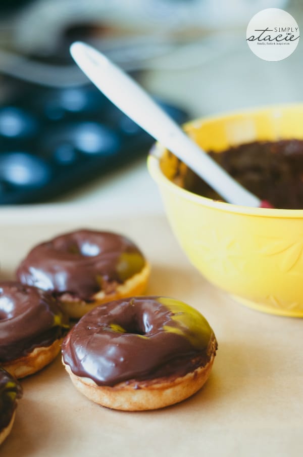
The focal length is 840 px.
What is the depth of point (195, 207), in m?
0.47
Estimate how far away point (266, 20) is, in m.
0.47
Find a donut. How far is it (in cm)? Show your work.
Position in the image: (140, 354)
Edges: (63, 361), (216, 346)
Size in pixels = √((216 - 63)² + (361 - 346)²) = 154 px
Actual size ≈ 7.9 cm
Distance = focal length × actual size / size in pixels = 840 × 7.9 / 154 = 43.1 cm
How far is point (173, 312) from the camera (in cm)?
45.6
